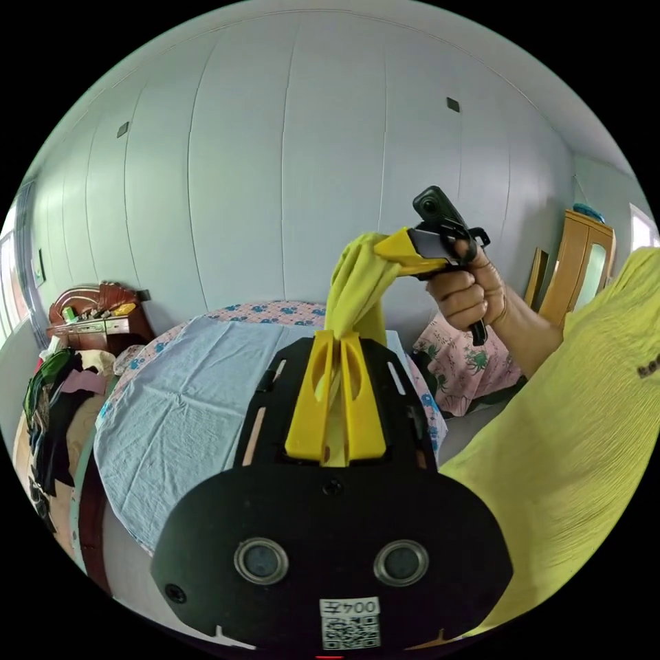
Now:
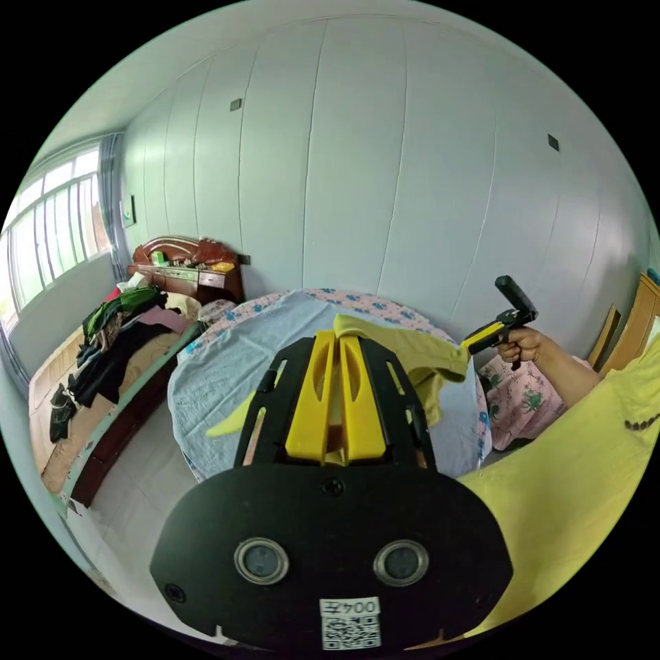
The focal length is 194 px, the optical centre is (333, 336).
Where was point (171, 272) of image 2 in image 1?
[82, 327]
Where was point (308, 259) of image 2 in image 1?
[205, 279]
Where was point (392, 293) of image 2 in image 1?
[301, 294]
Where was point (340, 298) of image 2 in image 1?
[246, 313]
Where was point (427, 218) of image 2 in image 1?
[320, 206]
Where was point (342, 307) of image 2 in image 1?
[247, 323]
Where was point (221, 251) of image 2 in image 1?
[121, 292]
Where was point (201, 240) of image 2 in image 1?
[100, 285]
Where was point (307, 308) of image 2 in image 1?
[210, 334]
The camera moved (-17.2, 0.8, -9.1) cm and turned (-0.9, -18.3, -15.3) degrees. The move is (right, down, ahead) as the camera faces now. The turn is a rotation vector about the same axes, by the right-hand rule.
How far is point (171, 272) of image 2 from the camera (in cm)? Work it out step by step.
Same point in image 1: (82, 327)
Lens distortion: too large to triangulate
Depth ~ 182.9 cm
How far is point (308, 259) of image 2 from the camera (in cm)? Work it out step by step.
Same point in image 1: (205, 279)
Lens distortion: too large to triangulate
Depth ~ 152.8 cm
